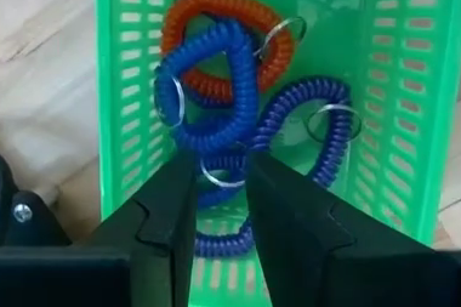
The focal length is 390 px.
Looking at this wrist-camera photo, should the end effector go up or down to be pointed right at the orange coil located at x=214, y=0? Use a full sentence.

Seen from the hand camera, aiming at the orange coil located at x=214, y=0 calls for a shift up.

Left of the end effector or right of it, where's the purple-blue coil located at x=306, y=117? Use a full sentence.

In the photo, the purple-blue coil located at x=306, y=117 is found to the right of the gripper.

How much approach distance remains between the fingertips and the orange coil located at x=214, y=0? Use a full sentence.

Depth-wise, along the approach, the orange coil located at x=214, y=0 lies in front of the fingers by 7.4 cm.

